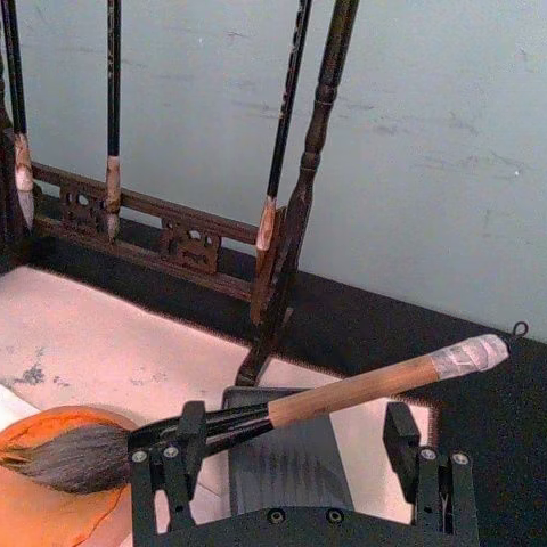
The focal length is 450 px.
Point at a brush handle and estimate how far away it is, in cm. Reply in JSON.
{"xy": [476, 353], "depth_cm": 20.6}
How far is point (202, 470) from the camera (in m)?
0.263
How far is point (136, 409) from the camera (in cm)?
29.8
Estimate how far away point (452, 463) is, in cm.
13.7
